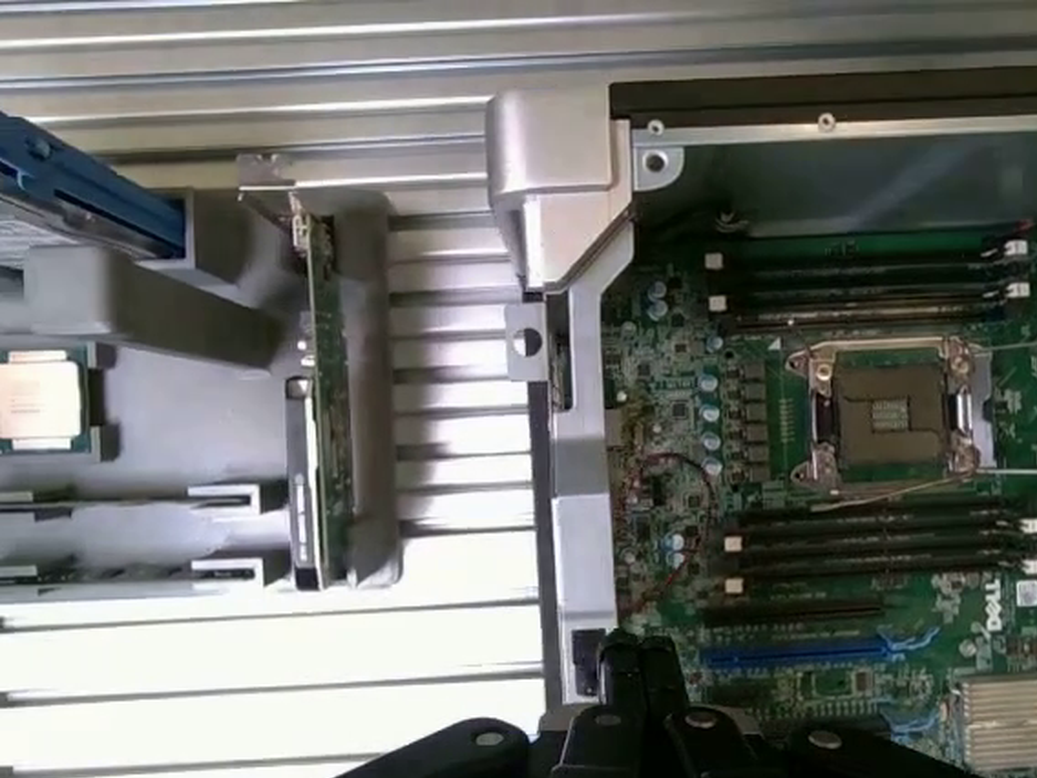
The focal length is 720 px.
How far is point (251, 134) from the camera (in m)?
0.373
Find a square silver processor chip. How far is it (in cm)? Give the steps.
Pixel: (42, 411)
Endpoints: (41, 351), (41, 446)
Size in the image = 446 - 351 = 95 px
Real size ≈ 4.7 cm
Distance = focal length × real size / size in the image = 720 × 4.7 / 95 = 35.6 cm
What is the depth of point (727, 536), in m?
0.352
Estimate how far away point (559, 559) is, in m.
0.212
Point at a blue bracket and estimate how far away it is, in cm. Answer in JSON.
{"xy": [46, 174], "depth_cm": 24.8}
